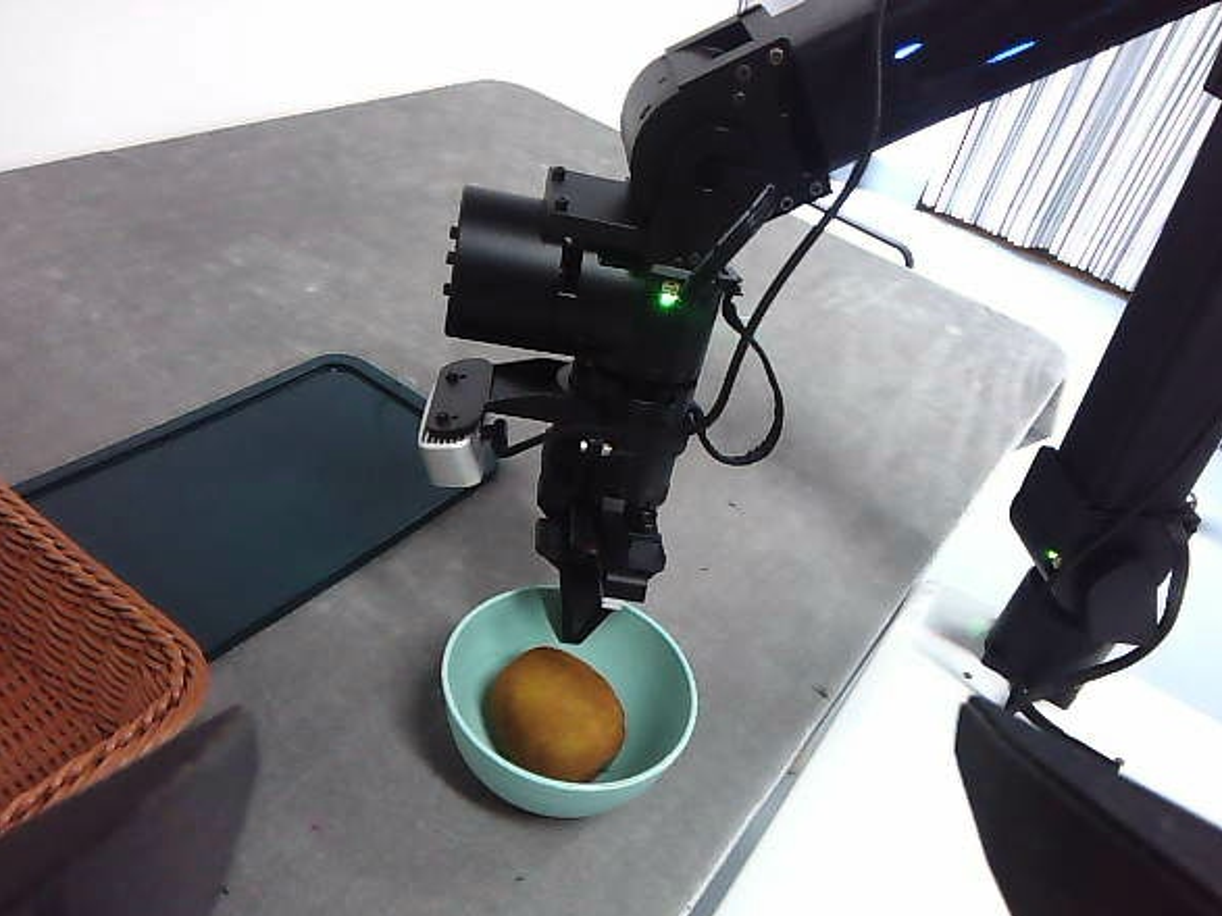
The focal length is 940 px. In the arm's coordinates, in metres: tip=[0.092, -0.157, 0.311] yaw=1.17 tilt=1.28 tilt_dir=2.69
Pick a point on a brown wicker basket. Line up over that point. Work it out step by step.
Brown wicker basket: at (32, 667)
Spot straight below the gripper: below the image
Error right in the image: about -0.220 m
Error up in the image: about 0.215 m
Image right, in the arm's axes = (cos(yaw), sin(yaw)) = (cos(1.17), sin(1.17)) = (0.390, 0.921)
Image up, in the arm's axes = (-sin(yaw), cos(yaw)) = (-0.921, 0.390)
Move = error right * image right + error up * image up = -0.220 * (0.390, 0.921) + 0.215 * (-0.921, 0.390) = (-0.284, -0.119) m
Target = tip + move = (0.092, -0.157) + (-0.284, -0.119) = (-0.192, -0.276) m
Length of the move = sqrt((-0.284)^2 + (-0.119)^2) = 0.308 m
Lined up before moving (within 0.02 m)? 0.308 >= 0.02, so no
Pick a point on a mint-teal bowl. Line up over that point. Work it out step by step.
Mint-teal bowl: at (459, 717)
Spot straight below the gripper: below the image
Error right in the image: about -0.028 m
Error up in the image: about 0.194 m
Image right, in the arm's axes = (cos(yaw), sin(yaw)) = (cos(1.17), sin(1.17)) = (0.390, 0.921)
Image up, in the arm's axes = (-sin(yaw), cos(yaw)) = (-0.921, 0.390)
Move = error right * image right + error up * image up = -0.028 * (0.390, 0.921) + 0.194 * (-0.921, 0.390) = (-0.190, 0.050) m
Target = tip + move = (0.092, -0.157) + (-0.190, 0.050) = (-0.098, -0.107) m
Length of the move = sqrt((-0.190)^2 + 0.050^2) = 0.196 m
Lined up before moving (within 0.02 m)? 0.196 >= 0.02, so no
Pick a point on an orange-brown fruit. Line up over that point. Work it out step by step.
Orange-brown fruit: at (552, 713)
Spot straight below the gripper: below the image
Error right in the image: about 0.014 m
Error up in the image: about 0.207 m
Image right, in the arm's axes = (cos(yaw), sin(yaw)) = (cos(1.17), sin(1.17)) = (0.390, 0.921)
Image up, in the arm's axes = (-sin(yaw), cos(yaw)) = (-0.921, 0.390)
Move = error right * image right + error up * image up = 0.014 * (0.390, 0.921) + 0.207 * (-0.921, 0.390) = (-0.185, 0.094) m
Target = tip + move = (0.092, -0.157) + (-0.185, 0.094) = (-0.093, -0.063) m
Length of the move = sqrt((-0.185)^2 + 0.094^2) = 0.208 m
Lined up before moving (within 0.02 m)? 0.208 >= 0.02, so no
